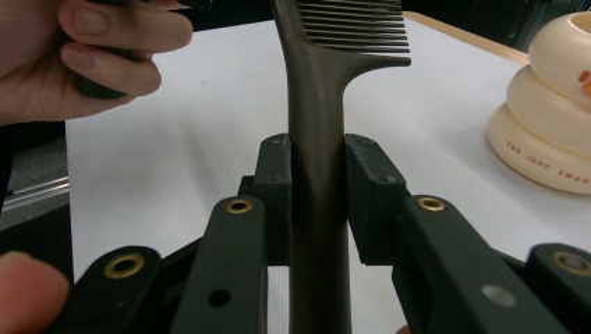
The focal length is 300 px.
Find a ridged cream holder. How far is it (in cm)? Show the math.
Location: (540, 123)
Edges: (539, 32), (539, 181)
Size in pixels = 181 - 32 = 149 px
True size ≈ 10.3 cm
Depth = focal length × true size / size in pixels = 300 × 10.3 / 149 = 20.7 cm
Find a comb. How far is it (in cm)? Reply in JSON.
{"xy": [342, 35], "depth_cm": 9.5}
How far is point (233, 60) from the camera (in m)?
0.370
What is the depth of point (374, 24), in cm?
9.8
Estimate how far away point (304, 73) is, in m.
0.090
